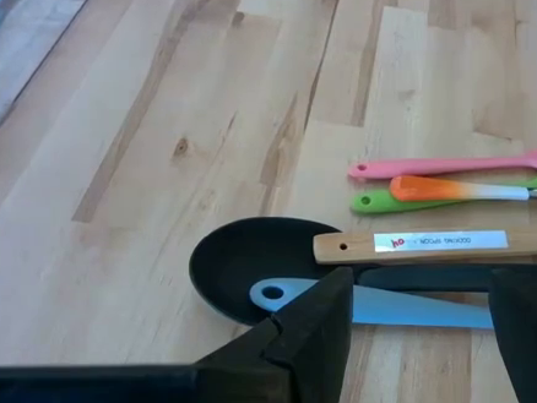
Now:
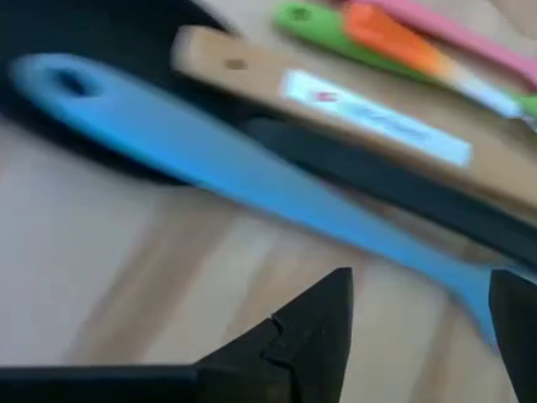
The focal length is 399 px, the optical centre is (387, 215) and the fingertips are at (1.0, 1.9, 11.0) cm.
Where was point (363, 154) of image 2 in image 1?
[435, 266]
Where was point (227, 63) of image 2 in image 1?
[339, 247]
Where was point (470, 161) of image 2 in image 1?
[508, 241]
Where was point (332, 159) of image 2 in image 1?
[417, 278]
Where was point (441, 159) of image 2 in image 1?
[488, 248]
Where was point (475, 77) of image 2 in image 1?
[487, 185]
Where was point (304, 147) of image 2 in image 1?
[397, 277]
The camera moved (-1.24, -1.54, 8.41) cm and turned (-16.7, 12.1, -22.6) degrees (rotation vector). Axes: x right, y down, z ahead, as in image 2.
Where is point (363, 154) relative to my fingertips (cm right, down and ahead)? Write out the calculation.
Match in image 1: (435, 266)
Lens distortion: small
With the camera's turn undone = (435, 266) rotated by (16.7, -12.1, 22.6) degrees = (352, 149)
Disparity in x = 352 - 363 = -11 px
Pixels from centre = 352 - 387 = -35 px
Depth = (focal length * move right - pixels from centre * move ahead) / disparity = (399 * (-1.24) - (-35) * 8.41) / (-11) = (-494.76 - (-294.35)) / (-11) = -200.41 / (-11) = 18.2 cm
Right of the camera = (x - centre x) * depth / focal length = (363 - 387) * 18.2 / 399 = -1.1 cm
Down from the camera = (y - centre y) * depth / focal length = (154 - 215) * 18.2 / 399 = -2.8 cm
Offset = (right, down, depth) - fingertips = (-1.1, -2.8, 18.2) - (1.0, 1.9, 11.0) = (-2.1, -4.7, 7.2) cm
Between the fingers? no
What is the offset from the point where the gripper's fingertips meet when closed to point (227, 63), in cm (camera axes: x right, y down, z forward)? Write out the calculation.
Match in image 1: (339, 247)
Lens distortion: small
With the camera's turn undone = (339, 247) rotated by (16.7, -12.1, 22.6) degrees = (263, 90)
Disparity in x = 263 - 227 = 36 px
Pixels from centre = 263 - 387 = -124 px
Depth = (focal length * move right - pixels from centre * move ahead) / disparity = (399 * (-1.24) - (-124) * 8.41) / 36 = (-494.76 - (-1042.84)) / 36 = 548.08 / 36 = 15.2 cm
Right of the camera = (x - centre x) * depth / focal length = (227 - 387) * 15.2 / 399 = -6.1 cm
Down from the camera = (y - centre y) * depth / focal length = (63 - 215) * 15.2 / 399 = -5.8 cm
Offset = (right, down, depth) - fingertips = (-6.1, -5.8, 15.2) - (1.0, 1.9, 11.0) = (-7.1, -7.7, 4.2) cm
Between the fingers? no
